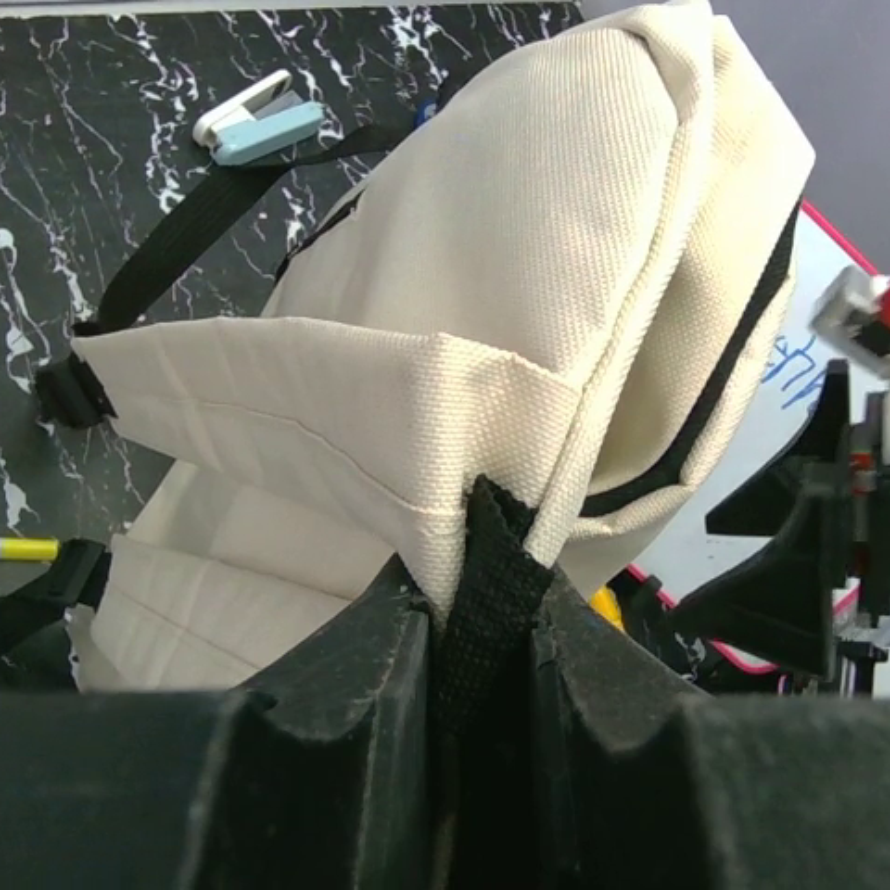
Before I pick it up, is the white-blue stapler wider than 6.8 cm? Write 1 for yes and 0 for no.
0
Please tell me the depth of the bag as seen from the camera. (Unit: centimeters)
13.5 cm
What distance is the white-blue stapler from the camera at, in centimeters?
64.2 cm
